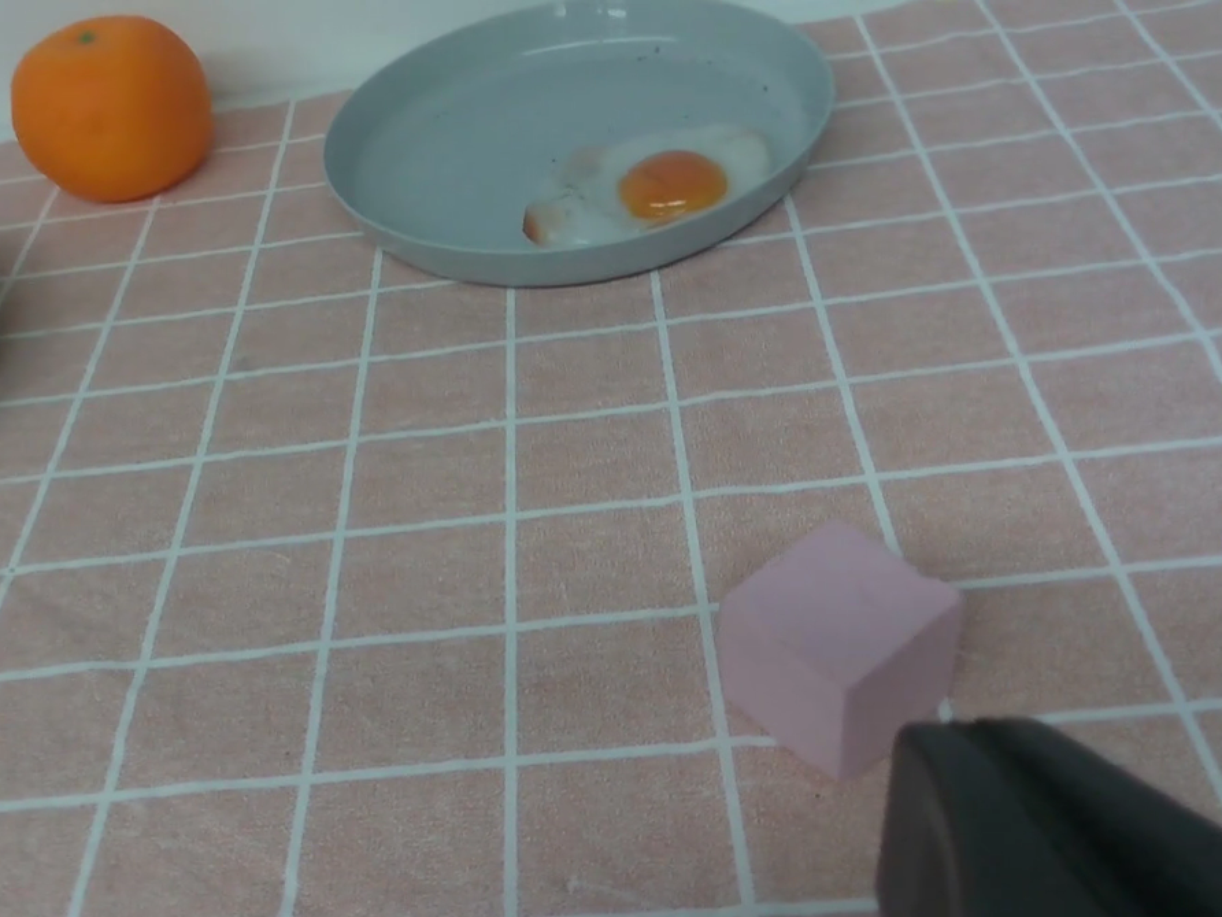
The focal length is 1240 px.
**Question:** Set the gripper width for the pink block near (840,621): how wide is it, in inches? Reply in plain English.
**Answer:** Width-wise, the pink block near (840,621) comes in at 1.9 inches.

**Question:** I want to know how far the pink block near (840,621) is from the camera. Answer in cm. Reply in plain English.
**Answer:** The camera sees the pink block near (840,621) at a depth of 25.1 centimeters.

